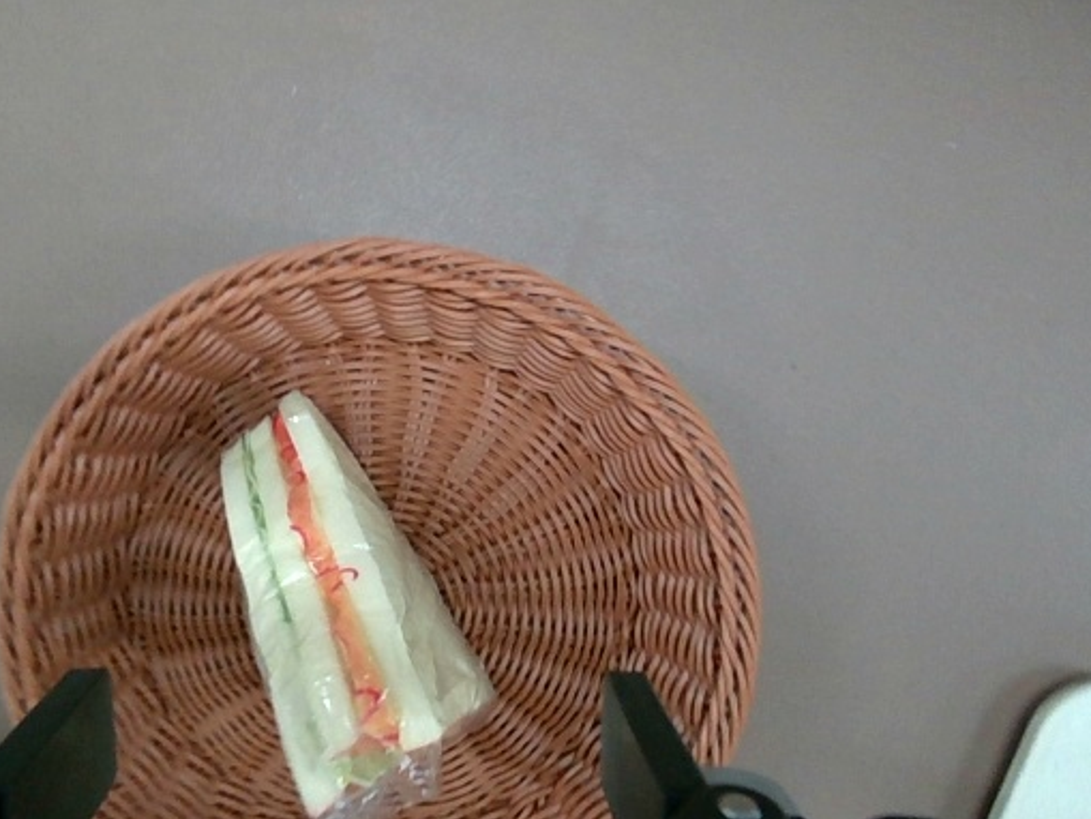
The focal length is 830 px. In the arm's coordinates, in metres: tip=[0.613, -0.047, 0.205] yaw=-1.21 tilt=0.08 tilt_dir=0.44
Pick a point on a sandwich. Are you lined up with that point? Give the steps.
Sandwich: pixel (337, 633)
Spot straight below the gripper: (391, 540)
Error right in the picture ≈ -0.016 m
Error up in the picture ≈ -0.024 m
Picture right, in the arm's axes = (cos(yaw), sin(yaw)) = (cos(-1.21), sin(-1.21)) = (0.353, -0.936)
Picture up, in the arm's axes = (-sin(yaw), cos(yaw)) = (0.936, 0.353)
Move = error right × picture right + error up × picture up = -0.016 × (0.353, -0.936) + (-0.024) × (0.936, 0.353) = (-0.028, 0.007) m
New position = tip + move = (0.613, -0.047) + (-0.028, 0.007) = (0.585, -0.040) m
Distance to move = √((-0.028)² + 0.007²) = 0.029 m
Lined up (within 0.02 m)? 0.029 ≥ 0.02, so no
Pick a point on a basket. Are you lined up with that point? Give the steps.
Basket: pixel (592, 451)
Spot straight below the gripper: (391, 540)
Error right in the picture ≈ 0.081 m
Error up in the picture ≈ 0.022 m
Picture right, in the arm's axes = (cos(yaw), sin(yaw)) = (cos(-1.21), sin(-1.21)) = (0.353, -0.936)
Picture up, in the arm's axes = (-sin(yaw), cos(yaw)) = (0.936, 0.353)
Move = error right × picture right + error up × picture up = 0.081 × (0.353, -0.936) + 0.022 × (0.936, 0.353) = (0.049, -0.068) m
New position = tip + move = (0.613, -0.047) + (0.049, -0.068) = (0.662, -0.115) m
Distance to move = √(0.049² + (-0.068)²) = 0.084 m
Lined up (within 0.02 m)? 0.084 ≥ 0.02, so no
